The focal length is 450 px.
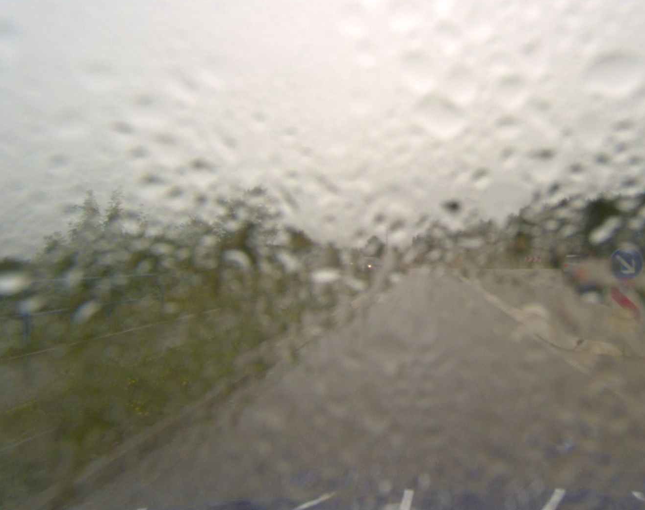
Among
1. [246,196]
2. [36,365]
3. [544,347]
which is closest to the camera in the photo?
[544,347]

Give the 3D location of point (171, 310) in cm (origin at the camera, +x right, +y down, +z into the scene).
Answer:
(-420, 166, 1421)

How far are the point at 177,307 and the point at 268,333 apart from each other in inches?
223

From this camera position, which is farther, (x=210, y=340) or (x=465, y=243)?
(x=465, y=243)

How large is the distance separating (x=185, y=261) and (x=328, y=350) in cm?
1721

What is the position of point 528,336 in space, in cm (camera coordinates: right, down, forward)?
(450, 176, 896)

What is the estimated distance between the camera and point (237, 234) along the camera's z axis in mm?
29632

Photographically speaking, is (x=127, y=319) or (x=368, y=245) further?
(x=368, y=245)

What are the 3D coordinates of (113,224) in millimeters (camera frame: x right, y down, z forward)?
(-5761, -851, 14305)

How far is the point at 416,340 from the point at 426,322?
109 inches

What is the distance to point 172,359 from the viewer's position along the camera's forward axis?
7383mm

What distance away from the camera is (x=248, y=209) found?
2944cm

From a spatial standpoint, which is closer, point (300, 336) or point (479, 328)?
point (300, 336)

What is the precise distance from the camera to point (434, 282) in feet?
88.9

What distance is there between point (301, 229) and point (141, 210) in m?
55.4

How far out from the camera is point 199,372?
261 inches

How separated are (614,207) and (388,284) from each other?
54621 mm

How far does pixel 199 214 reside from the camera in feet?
163

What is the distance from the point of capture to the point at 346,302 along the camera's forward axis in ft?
54.1

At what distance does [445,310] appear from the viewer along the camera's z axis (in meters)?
14.4

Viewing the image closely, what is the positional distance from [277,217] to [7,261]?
53.5 ft

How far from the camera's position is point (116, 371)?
19.3ft

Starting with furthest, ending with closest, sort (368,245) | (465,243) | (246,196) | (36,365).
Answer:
1. (368,245)
2. (465,243)
3. (246,196)
4. (36,365)
